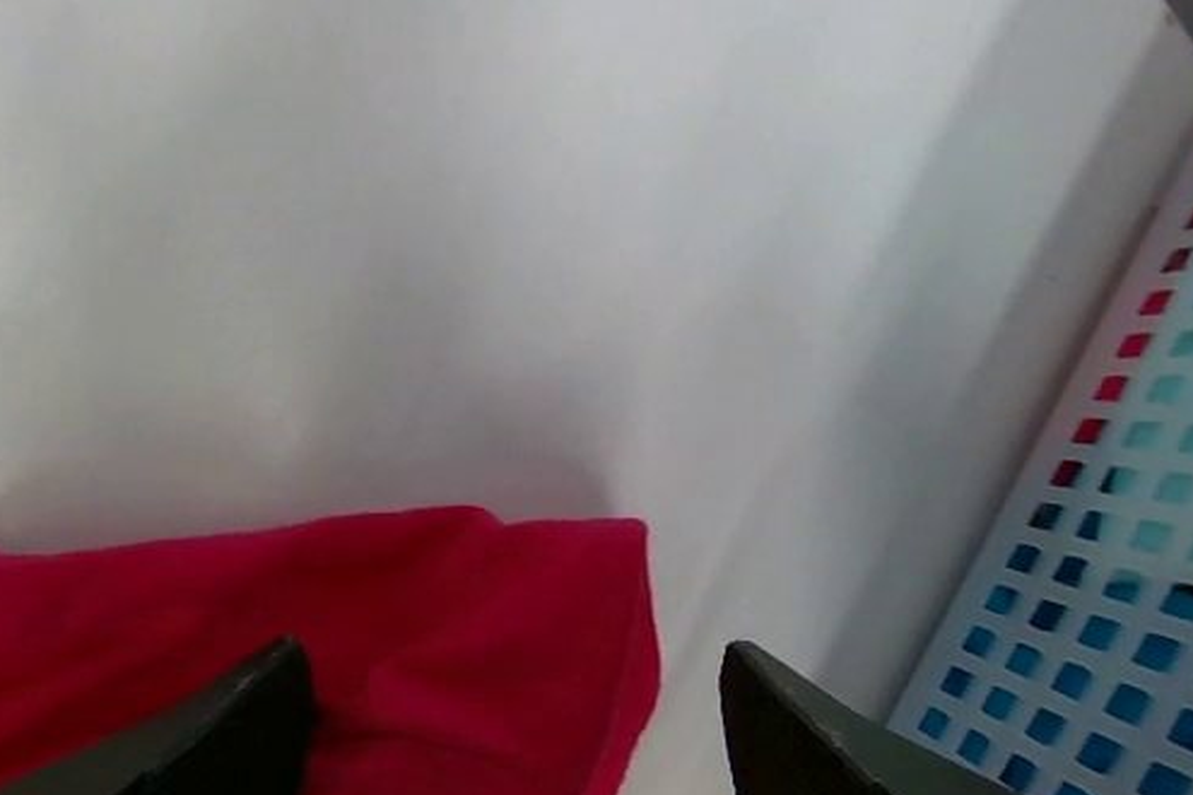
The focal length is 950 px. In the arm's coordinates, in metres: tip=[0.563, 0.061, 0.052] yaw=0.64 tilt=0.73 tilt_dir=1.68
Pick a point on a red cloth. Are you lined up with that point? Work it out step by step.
Red cloth: pixel (483, 651)
Spot straight below the gripper: (477, 623)
Error right in the picture ≈ 0.000 m
Error up in the picture ≈ -0.005 m
Picture right, in the arm's axes = (cos(yaw), sin(yaw)) = (cos(0.64), sin(0.64)) = (0.802, 0.597)
Picture up, in the arm's axes = (-sin(yaw), cos(yaw)) = (-0.597, 0.802)
Move = error right × picture right + error up × picture up = 0.000 × (0.802, 0.597) + (-0.005) × (-0.597, 0.802) = (0.003, -0.004) m
New position = tip + move = (0.563, 0.061) + (0.003, -0.004) = (0.566, 0.057) m
Length of the move = √(0.003² + (-0.004)²) = 0.005 m
Lined up (within 0.02 m)? 0.005 < 0.02, so yes
